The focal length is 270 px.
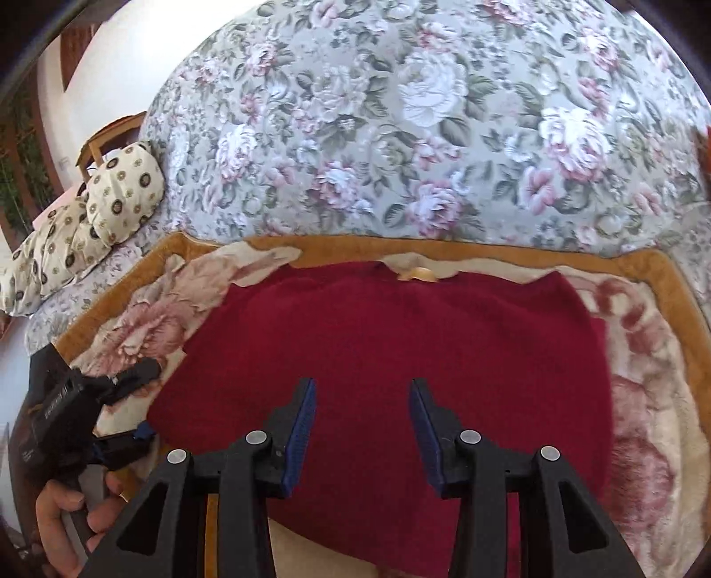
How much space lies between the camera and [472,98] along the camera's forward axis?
0.27 m

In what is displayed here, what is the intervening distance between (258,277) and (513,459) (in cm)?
37.8

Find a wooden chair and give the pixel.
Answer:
(111, 138)

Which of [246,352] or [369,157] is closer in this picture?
[246,352]

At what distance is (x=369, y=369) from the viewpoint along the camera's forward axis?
0.22 meters

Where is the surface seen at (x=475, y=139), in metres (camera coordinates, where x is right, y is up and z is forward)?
(0.161, 0.240, 0.293)

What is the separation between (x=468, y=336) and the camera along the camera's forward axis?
0.22 meters

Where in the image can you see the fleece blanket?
[644,400]

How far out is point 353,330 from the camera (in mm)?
251

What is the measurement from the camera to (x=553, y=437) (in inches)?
5.36

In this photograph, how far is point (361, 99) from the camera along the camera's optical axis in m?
0.33

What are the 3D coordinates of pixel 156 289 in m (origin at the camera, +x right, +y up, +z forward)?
(-0.391, 0.049, 0.426)

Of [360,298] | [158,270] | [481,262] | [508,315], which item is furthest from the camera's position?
[158,270]

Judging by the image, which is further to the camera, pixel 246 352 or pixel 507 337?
pixel 246 352

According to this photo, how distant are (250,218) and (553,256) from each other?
518 millimetres

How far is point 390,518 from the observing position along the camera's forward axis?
0.432 feet

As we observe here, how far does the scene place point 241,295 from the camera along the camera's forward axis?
0.31 meters

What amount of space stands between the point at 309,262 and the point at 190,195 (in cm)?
39.7

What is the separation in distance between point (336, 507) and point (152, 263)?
62.0cm
